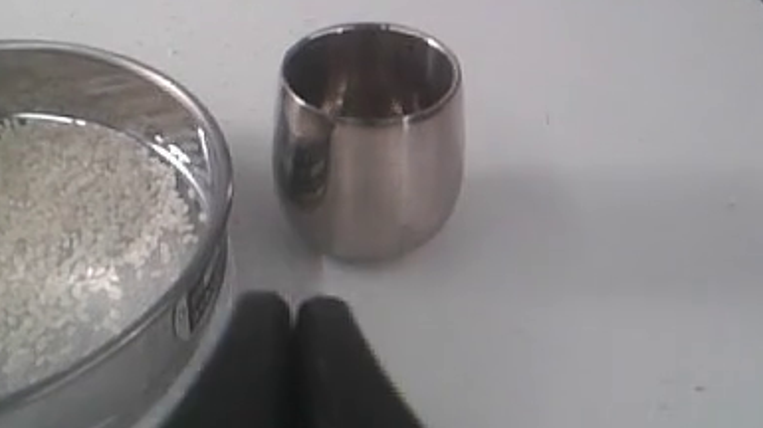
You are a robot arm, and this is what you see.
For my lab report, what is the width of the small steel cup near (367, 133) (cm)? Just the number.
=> 7.1
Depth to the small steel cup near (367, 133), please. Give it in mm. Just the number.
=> 341
